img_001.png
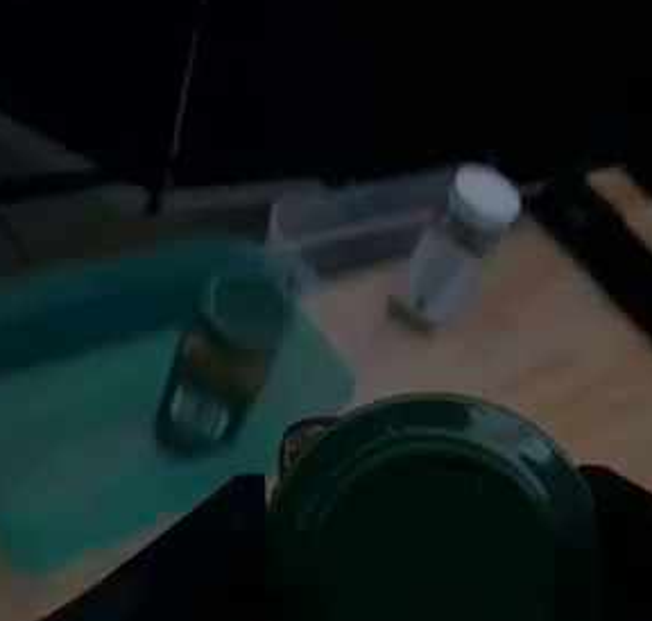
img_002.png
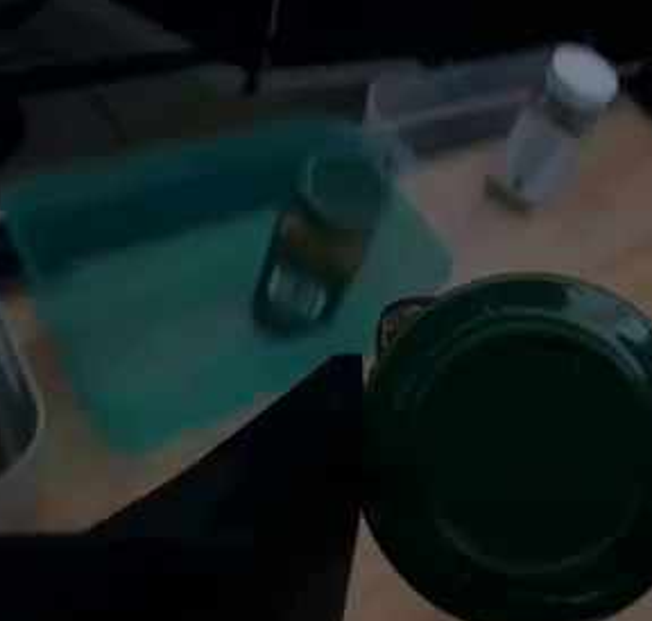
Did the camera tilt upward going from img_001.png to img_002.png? no
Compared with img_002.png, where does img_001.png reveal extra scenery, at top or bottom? top
